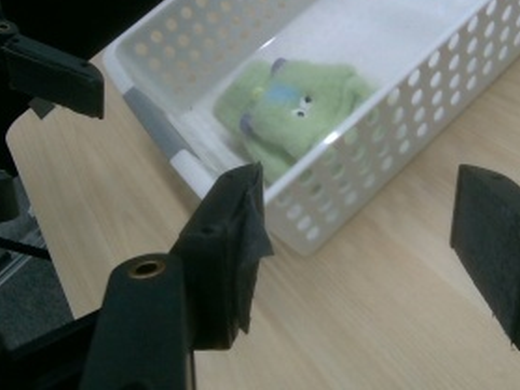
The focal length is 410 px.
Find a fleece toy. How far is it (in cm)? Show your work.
Location: (287, 99)
Opposite edges: (240, 141), (329, 64)
Apparent span = sqrt((329 - 240)**2 + (141 - 64)**2) = 118 px
True span ~ 7.9 cm
Depth = focal length * true span / apparent span = 410 * 7.9 / 118 = 27.4 cm
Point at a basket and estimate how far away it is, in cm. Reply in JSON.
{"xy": [425, 12], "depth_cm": 32.7}
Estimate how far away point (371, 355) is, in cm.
20.9
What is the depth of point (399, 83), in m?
0.193
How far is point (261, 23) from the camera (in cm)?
36.2
